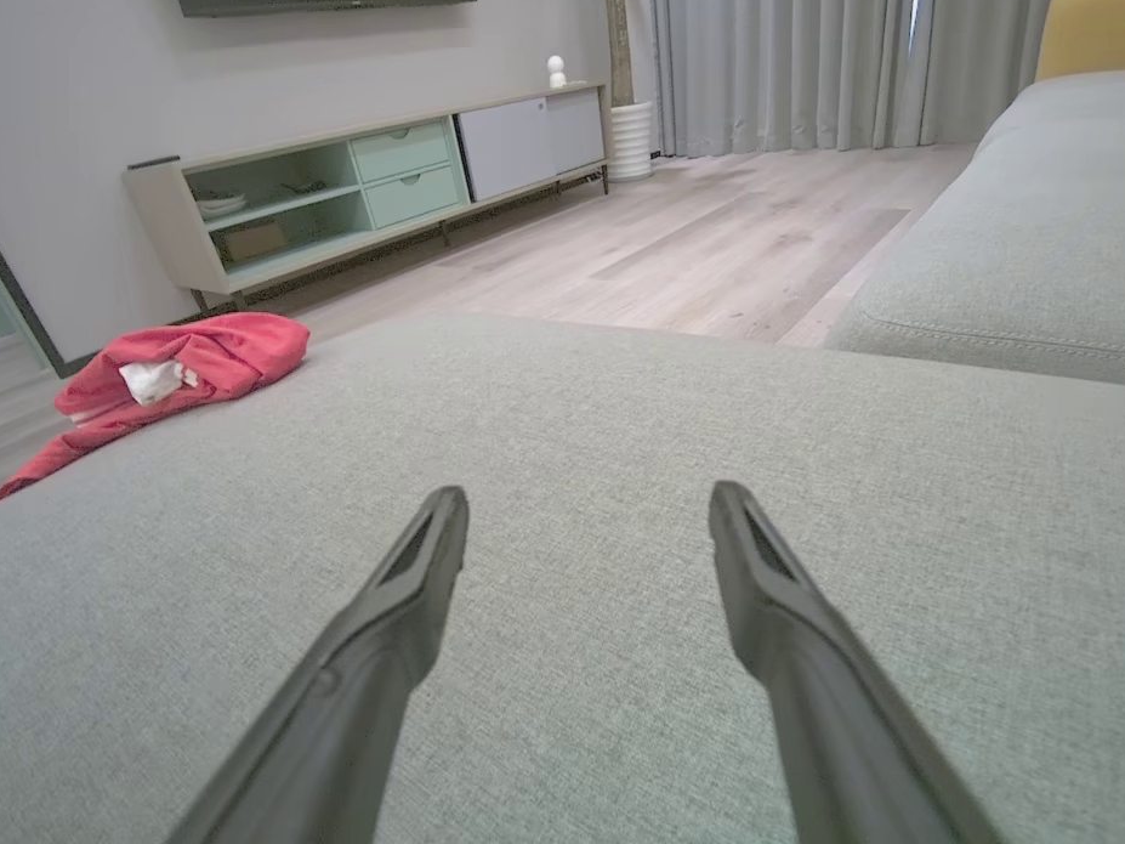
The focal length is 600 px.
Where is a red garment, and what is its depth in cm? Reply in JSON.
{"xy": [242, 347], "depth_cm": 47.7}
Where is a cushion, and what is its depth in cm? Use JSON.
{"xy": [1072, 538], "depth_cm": 20.7}
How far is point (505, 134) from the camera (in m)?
2.411
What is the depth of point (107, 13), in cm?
163.9
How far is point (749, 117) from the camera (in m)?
3.481
